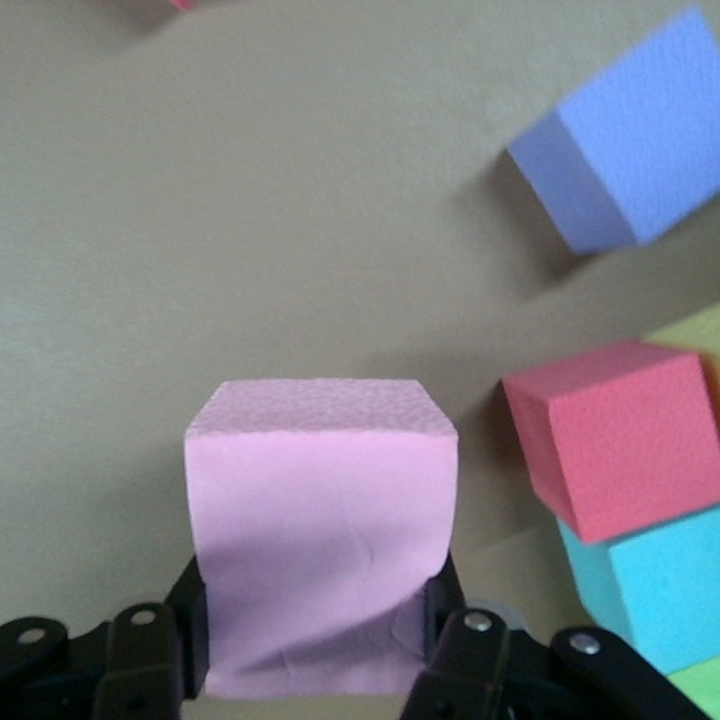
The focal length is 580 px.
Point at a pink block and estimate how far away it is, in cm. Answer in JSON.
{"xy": [321, 480], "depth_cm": 12.5}
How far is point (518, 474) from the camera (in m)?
0.28
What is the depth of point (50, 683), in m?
0.10
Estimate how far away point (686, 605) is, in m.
0.22
